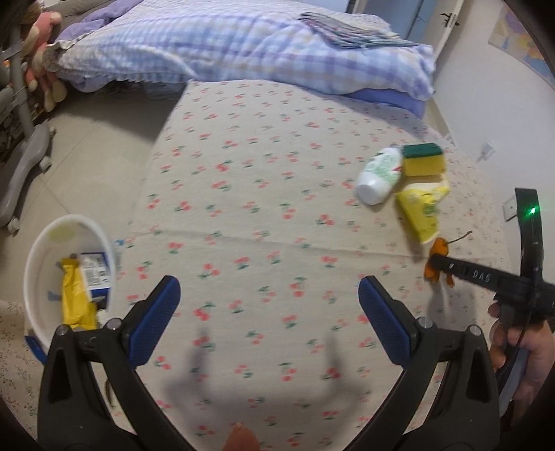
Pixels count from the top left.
Q1. Guess how far the point at (153,327) is from the lens. Measure in cm. Tell me briefly.
A1. Approximately 7.2 centimeters.

Q2. Along the viewing direction, how far away is the point at (183,248), in cm? Tell me briefly.
A2. The depth is 18.9 centimeters.

Q3. How far off is the point at (153,327) from the point at (193,340), in cm? Tell me briefly.
A3. Roughly 9.8 centimeters.

Q4. What is the distance between the camera and the point at (183,201), in cm? Tell me briefly.
A4. Roughly 21.4 centimeters from the viewpoint.

Q5. What depth does the camera see the point at (137,204) at, in cm? Tell me briefly.
A5. I'd estimate 21.1 centimeters.

